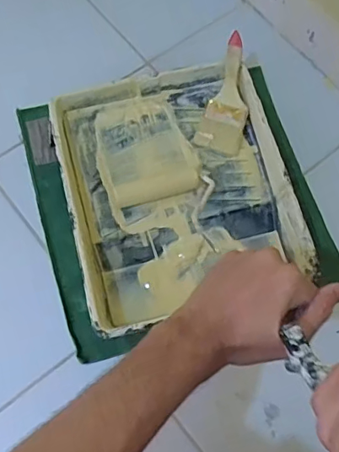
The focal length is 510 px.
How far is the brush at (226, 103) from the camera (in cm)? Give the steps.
Opposite edges: (239, 33), (198, 146)
Real size parallel to the image plane ≈ 16.9 cm
Apparent size = sqrt((239 - 198)^2 + (146 - 33)^2) = 120 px
Distance from the camera = focal length * real size / apparent size = 510 * 16.9 / 120 = 71.8 cm
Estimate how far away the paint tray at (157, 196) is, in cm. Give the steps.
Opposite edges: (95, 87), (166, 317)
Real size parallel to the image plane ≈ 32.4 cm
Apparent size = sqrt((166 - 95)^2 + (317 - 87)^2) = 241 px
Distance from the camera = focal length * real size / apparent size = 510 * 32.4 / 241 = 68.6 cm
